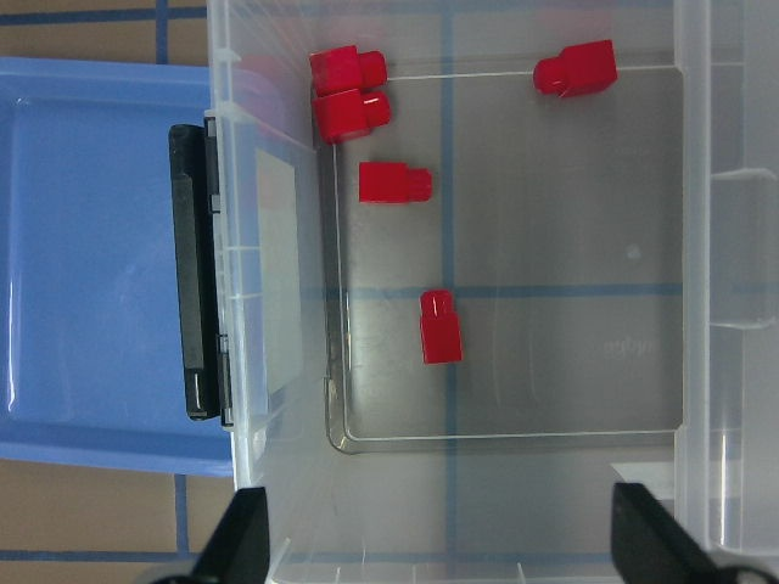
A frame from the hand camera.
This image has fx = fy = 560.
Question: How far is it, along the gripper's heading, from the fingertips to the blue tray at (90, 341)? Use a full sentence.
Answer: The approach depth from the fingertips to the blue tray at (90, 341) is about 32.7 cm.

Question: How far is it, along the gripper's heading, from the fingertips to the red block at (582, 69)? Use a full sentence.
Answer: The approach depth from the fingertips to the red block at (582, 69) is about 29.1 cm.

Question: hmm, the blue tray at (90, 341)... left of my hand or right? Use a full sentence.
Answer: In the photo, the blue tray at (90, 341) is found to the left of the gripper.

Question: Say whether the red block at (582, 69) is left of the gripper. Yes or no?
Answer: no

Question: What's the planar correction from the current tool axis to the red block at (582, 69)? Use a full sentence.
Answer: Aligning the claw with the red block at (582, 69) in the gripper frame takes 12.8 cm right and 19.6 cm up.

